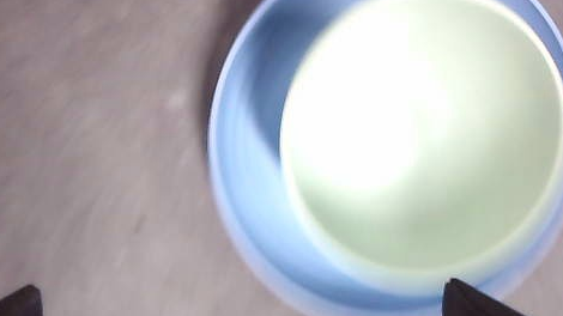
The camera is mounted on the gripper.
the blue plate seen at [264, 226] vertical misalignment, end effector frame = 0.059 m down.
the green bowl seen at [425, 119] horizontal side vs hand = Right.
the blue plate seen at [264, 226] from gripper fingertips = 0.164 m.
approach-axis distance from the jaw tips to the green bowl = 0.183 m.
